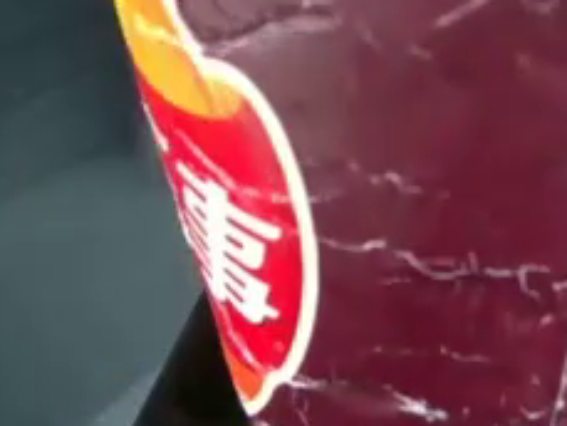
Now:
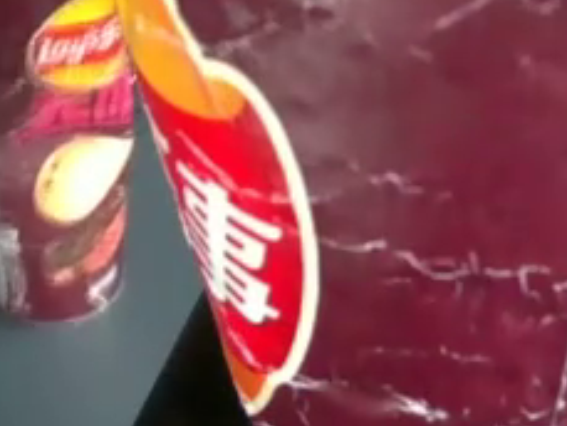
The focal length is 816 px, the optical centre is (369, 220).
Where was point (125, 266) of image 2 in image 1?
hidden
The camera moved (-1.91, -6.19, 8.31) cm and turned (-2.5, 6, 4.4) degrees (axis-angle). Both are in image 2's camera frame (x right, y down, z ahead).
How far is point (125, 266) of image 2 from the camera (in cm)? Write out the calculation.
Match in image 1: hidden, so can't triangulate
Depth ~ 39.8 cm
